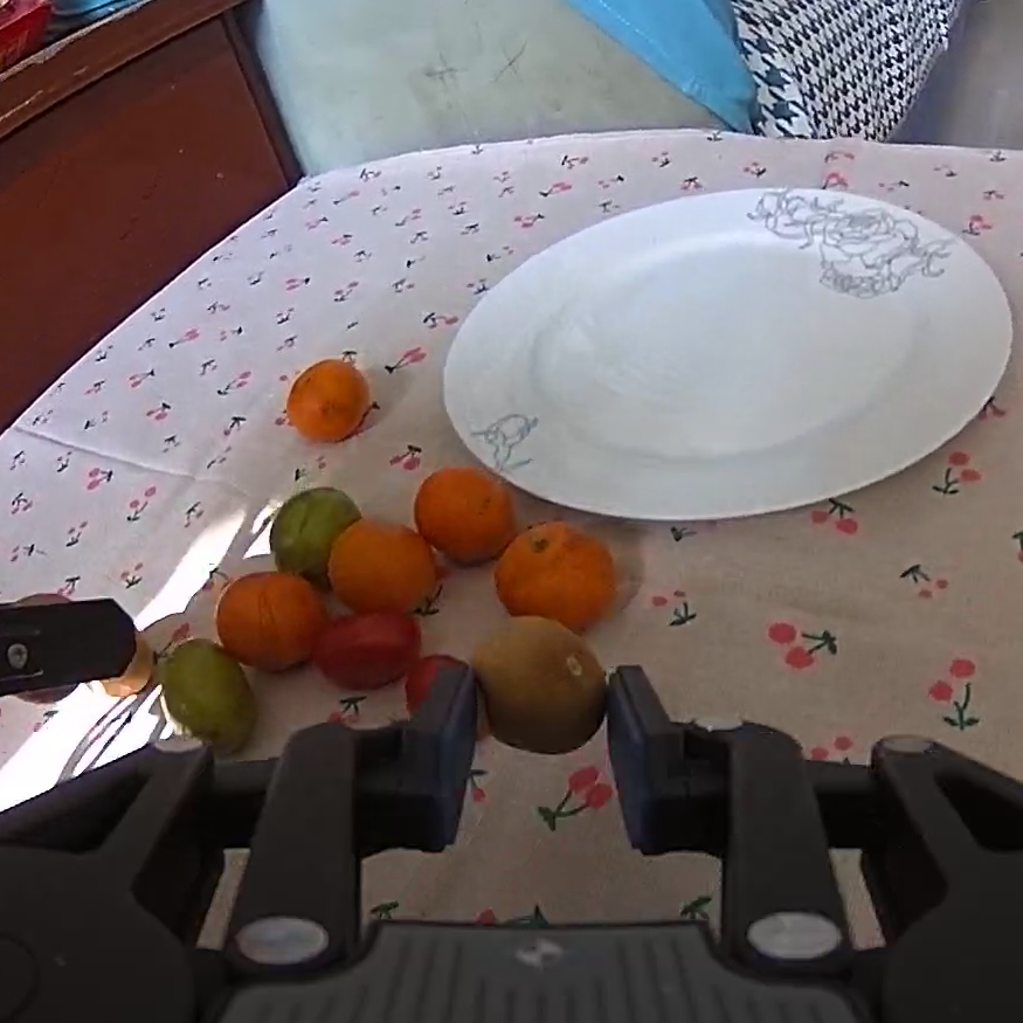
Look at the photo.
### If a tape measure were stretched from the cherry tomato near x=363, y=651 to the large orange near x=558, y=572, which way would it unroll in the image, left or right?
right

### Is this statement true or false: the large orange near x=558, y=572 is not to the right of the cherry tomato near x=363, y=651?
false

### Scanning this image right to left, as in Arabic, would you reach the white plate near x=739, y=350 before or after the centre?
before

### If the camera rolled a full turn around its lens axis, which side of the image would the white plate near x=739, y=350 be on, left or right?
right

